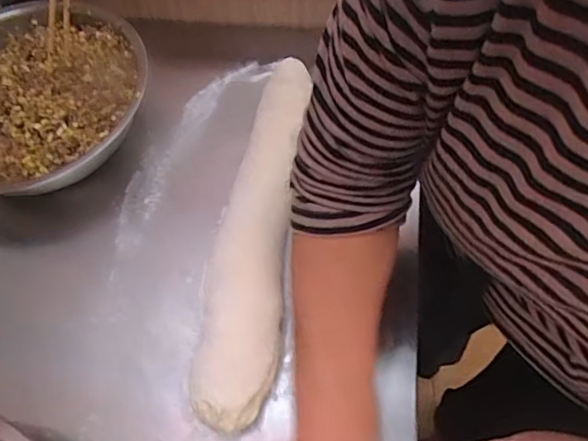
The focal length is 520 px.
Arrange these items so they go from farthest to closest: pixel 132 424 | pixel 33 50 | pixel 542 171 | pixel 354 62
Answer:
pixel 33 50 → pixel 132 424 → pixel 354 62 → pixel 542 171

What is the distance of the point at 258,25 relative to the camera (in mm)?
682

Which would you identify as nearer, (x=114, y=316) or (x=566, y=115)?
(x=566, y=115)

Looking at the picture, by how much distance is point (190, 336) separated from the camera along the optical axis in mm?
498

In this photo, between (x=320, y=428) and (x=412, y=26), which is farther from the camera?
(x=320, y=428)

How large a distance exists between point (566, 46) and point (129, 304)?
17.01 inches

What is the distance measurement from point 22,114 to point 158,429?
1.091 ft

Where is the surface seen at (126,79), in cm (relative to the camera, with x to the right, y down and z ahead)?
(-18.7, -15.6, 55.4)

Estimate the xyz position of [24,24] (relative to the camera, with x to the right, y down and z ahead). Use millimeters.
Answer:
(-332, -240, 596)

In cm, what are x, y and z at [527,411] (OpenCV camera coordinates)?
(31.0, 25.2, 76.0)

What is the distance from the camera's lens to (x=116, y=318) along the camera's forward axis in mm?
506

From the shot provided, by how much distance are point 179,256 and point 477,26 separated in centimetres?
38.7

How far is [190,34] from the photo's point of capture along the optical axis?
0.702 m

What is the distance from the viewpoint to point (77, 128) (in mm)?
513

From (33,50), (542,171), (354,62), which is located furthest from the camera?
(33,50)

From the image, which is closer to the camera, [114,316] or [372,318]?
[372,318]

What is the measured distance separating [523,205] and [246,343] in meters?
0.269

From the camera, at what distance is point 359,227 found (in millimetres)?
382

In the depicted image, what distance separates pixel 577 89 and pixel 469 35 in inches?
2.03

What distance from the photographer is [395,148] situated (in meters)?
0.343

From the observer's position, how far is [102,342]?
492 millimetres

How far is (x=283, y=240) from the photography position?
1.668ft

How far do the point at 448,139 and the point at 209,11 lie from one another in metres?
0.488
